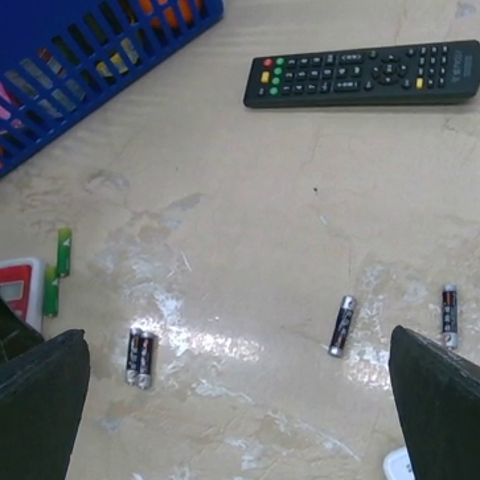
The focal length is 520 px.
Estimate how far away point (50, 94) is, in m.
0.455
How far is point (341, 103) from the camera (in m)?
0.418
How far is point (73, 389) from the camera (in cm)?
13.6
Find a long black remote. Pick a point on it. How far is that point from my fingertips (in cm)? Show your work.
Where the fingertips would meet: at (236, 340), depth ≈ 14.9 cm
Long black remote: at (435, 72), depth ≈ 38.5 cm
Forward = object depth - fingertip depth = 38.5 - 14.9 = 23.6 cm
Right of the fingertips ≈ 14.6 cm
Down from the fingertips ≈ -17.1 cm
Total distance = √(forward² + right² + down²) = √(23.6² + 14.6² + (-17.1)²) = 32.6 cm
